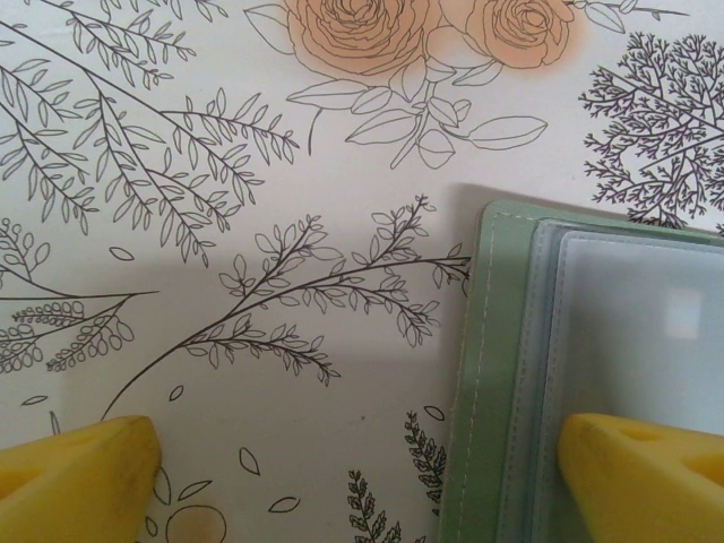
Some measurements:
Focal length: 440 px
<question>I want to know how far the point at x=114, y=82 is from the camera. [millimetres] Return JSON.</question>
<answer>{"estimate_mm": 104}</answer>
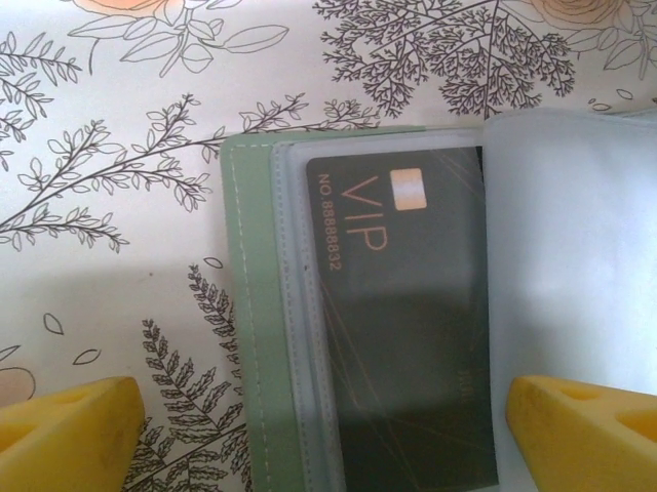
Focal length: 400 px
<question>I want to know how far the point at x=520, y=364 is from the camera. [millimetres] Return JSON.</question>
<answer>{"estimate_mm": 97}</answer>
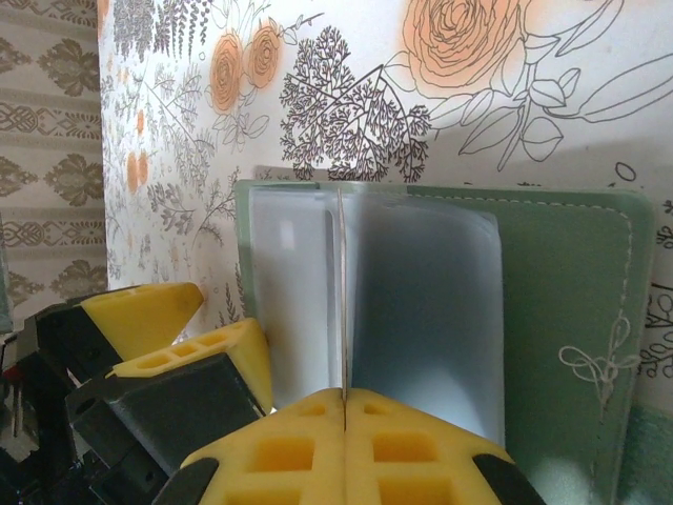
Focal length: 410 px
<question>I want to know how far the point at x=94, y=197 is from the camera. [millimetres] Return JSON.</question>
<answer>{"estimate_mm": 557}</answer>
